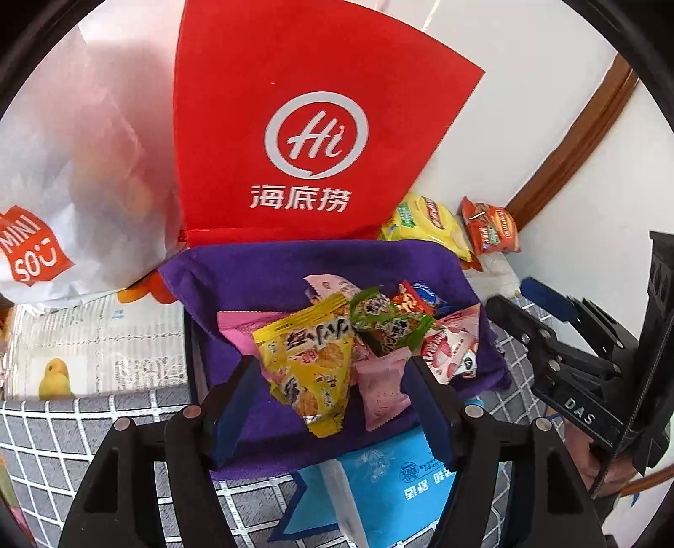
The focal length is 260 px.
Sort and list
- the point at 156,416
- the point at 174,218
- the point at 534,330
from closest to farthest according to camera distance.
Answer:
the point at 534,330 < the point at 156,416 < the point at 174,218

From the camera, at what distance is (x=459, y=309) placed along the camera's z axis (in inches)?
12.20

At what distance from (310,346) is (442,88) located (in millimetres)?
221

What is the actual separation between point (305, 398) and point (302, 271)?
0.179 m

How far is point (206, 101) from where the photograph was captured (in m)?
0.123

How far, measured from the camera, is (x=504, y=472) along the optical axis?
0.219 m

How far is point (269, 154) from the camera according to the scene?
0.182 metres

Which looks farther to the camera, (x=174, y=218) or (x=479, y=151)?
(x=479, y=151)

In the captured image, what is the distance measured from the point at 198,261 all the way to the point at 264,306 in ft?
0.266

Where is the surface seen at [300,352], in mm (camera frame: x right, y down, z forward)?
(-18, 33, 143)

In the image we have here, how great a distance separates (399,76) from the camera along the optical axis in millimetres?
137

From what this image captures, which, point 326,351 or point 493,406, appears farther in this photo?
point 493,406

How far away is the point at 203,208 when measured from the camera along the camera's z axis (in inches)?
8.13

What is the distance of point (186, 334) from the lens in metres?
0.190

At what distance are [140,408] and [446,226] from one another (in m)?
0.467

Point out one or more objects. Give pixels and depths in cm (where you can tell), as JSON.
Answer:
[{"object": "purple cloth", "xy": [252, 274], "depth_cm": 26.0}, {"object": "yellow triangular packet", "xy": [311, 358], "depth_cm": 13.9}, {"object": "white plastic bag", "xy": [84, 168]}, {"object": "blue tissue pack", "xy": [379, 485], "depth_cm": 14.2}, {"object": "red paper bag", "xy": [303, 126], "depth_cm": 16.7}]

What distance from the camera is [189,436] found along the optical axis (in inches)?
2.35

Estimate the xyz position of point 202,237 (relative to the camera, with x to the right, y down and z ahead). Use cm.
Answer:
(-13.1, -5.6, 23.4)
